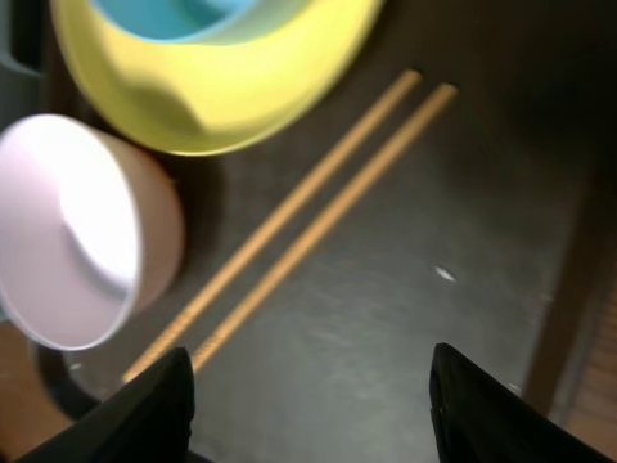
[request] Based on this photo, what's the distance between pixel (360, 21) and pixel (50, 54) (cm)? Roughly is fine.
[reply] 19 cm
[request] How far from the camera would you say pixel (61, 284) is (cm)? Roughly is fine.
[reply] 25 cm
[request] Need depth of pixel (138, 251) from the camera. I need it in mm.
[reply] 187 mm
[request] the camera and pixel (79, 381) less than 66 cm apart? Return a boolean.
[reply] True
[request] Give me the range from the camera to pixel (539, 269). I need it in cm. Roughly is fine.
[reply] 17 cm
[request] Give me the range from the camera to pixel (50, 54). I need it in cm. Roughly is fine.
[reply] 24 cm
